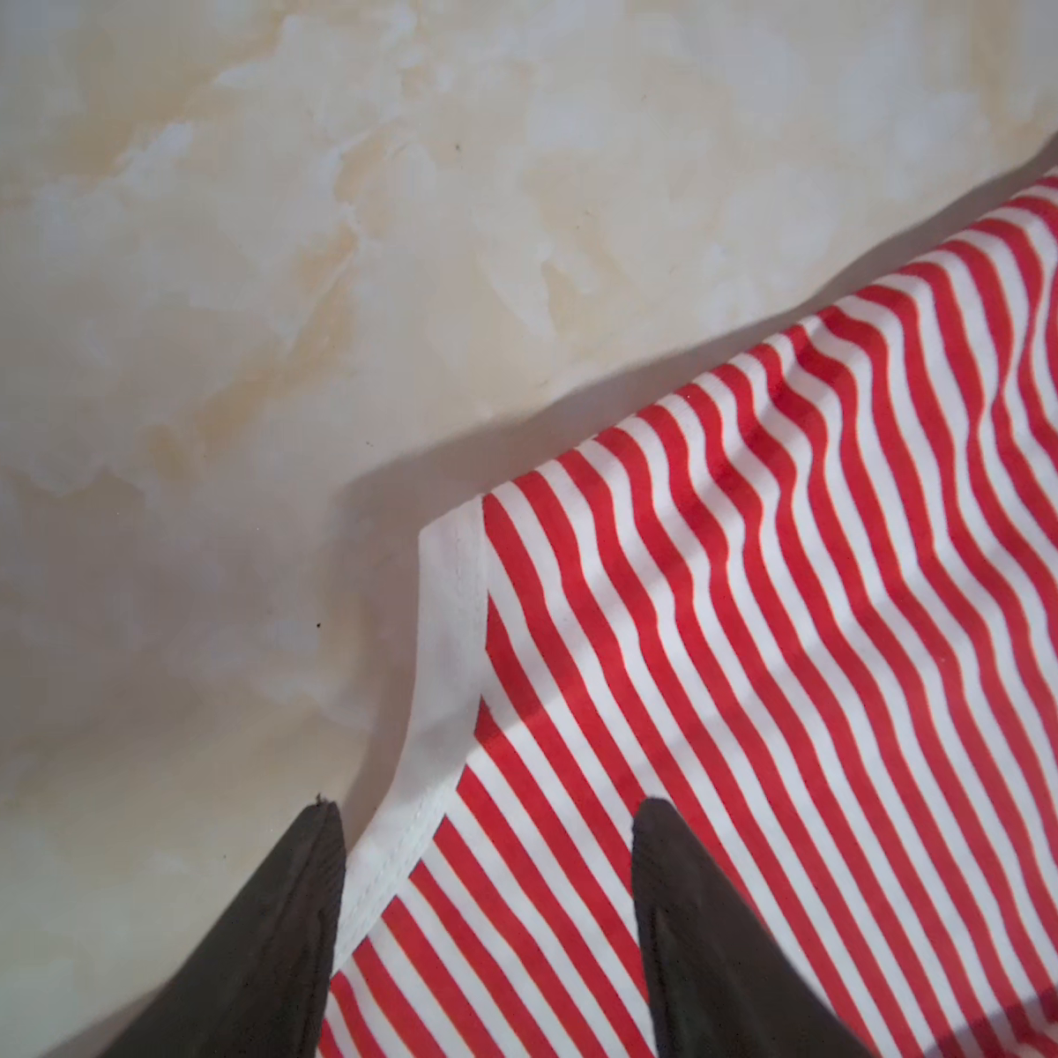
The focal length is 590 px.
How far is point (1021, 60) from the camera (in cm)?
13.2
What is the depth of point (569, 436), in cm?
12.7
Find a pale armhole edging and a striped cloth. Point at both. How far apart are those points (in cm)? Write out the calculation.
Pale armhole edging: pixel (450, 663), depth: about 12.5 cm
Striped cloth: pixel (904, 604), depth: about 14.0 cm
Offset across the image: about 10.7 cm
Depth offset = 14.0 - 12.5 = 1.5 cm
Straight-line distance = sqrt(offset across the image^2 + depth offset^2) = sqrt(10.7^2 + 1.5^2) = 10.8 cm
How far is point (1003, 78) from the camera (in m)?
0.132
